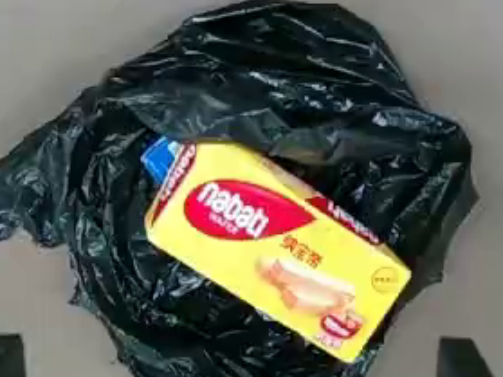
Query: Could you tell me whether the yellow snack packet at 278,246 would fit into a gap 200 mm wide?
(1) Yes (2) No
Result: 1
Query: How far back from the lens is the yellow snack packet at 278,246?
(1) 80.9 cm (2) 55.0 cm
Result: 2
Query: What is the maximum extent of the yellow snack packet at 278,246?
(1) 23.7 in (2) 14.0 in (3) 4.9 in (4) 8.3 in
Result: 4
